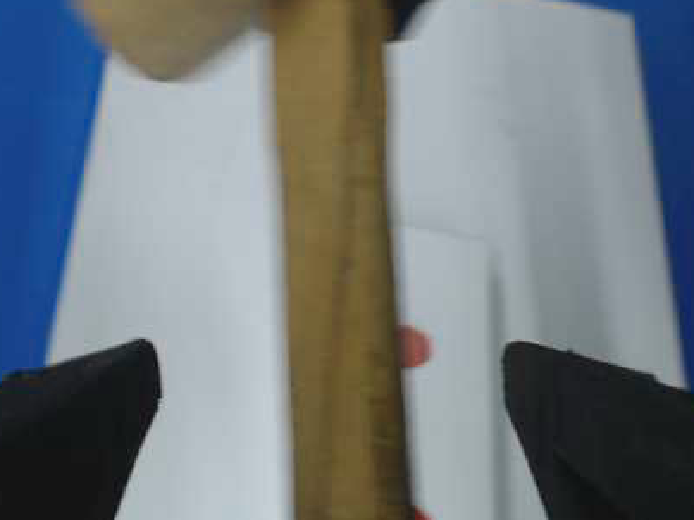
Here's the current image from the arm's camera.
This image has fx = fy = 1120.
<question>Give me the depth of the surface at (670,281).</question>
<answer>428 millimetres.</answer>
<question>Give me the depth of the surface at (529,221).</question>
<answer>427 millimetres.</answer>
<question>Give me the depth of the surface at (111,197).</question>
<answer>390 millimetres.</answer>
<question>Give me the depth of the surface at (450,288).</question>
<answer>384 millimetres.</answer>
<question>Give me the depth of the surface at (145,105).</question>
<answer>415 millimetres.</answer>
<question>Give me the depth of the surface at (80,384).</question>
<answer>126 millimetres.</answer>
